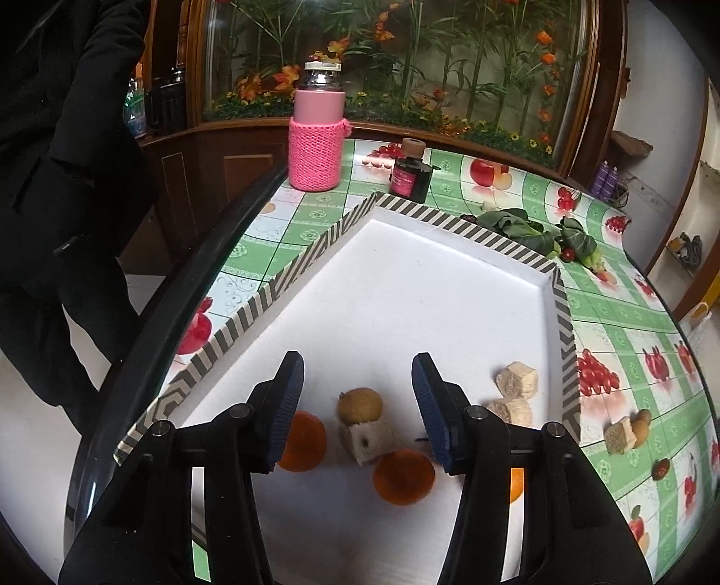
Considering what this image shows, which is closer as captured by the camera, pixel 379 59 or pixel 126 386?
pixel 126 386

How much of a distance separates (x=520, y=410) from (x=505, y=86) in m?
1.395

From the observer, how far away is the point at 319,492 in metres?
0.116

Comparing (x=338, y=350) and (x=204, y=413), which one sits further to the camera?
(x=338, y=350)

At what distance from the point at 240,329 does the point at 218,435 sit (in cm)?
9.9

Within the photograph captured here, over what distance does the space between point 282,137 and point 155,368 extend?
106.2cm

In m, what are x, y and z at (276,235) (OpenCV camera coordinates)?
(-0.083, -0.061, 0.278)

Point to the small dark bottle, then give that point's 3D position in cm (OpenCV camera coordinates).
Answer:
(408,177), at (7.1, -16.1, 35.3)

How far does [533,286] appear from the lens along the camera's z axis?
0.260 meters

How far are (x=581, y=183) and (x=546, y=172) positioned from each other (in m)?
0.367

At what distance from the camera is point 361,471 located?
0.419 ft

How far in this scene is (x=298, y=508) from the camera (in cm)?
10.8

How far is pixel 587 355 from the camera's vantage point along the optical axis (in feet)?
0.670

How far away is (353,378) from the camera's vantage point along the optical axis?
17.1cm

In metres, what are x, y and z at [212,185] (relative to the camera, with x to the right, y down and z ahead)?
(-0.649, -0.491, 1.059)

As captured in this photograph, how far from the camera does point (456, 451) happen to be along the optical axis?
2.51 inches

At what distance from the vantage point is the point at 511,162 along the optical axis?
100.9cm

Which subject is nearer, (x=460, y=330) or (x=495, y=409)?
(x=495, y=409)

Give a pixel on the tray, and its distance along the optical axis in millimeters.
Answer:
[288, 277], 191 millimeters
